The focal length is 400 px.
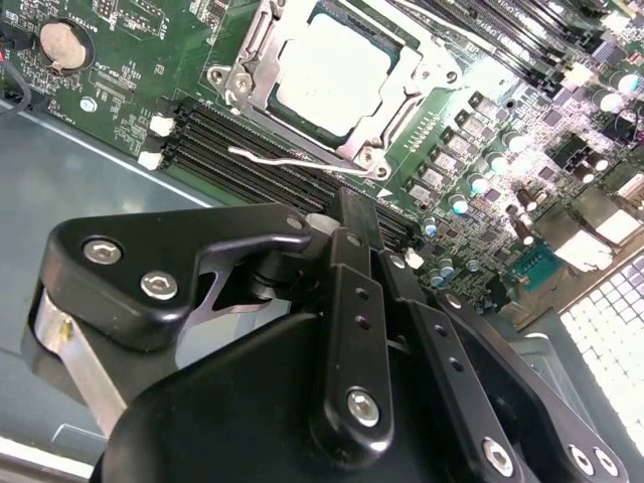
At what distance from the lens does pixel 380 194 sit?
0.717 ft

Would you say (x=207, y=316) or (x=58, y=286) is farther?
(x=207, y=316)

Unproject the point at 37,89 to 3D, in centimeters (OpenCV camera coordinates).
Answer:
(-14.2, -7.6, 19.8)

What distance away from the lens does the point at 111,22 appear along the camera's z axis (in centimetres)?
17.9

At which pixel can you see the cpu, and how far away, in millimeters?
[334, 76], 178 millimeters

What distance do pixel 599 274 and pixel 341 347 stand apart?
0.186 meters

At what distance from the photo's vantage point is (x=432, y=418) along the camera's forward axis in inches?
2.88

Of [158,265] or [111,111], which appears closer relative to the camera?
[158,265]

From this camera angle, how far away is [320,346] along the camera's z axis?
0.252 ft

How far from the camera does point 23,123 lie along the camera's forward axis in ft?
0.638

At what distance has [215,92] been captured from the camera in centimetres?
19.3

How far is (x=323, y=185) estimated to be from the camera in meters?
0.215

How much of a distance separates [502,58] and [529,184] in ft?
0.222

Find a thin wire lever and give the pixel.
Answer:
(292, 160)

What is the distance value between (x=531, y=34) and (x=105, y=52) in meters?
0.192

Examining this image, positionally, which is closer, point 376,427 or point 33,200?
point 376,427

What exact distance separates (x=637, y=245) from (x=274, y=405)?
0.203 m

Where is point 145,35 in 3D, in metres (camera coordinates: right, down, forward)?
(-0.080, -0.093, 0.181)

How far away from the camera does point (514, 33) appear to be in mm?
169
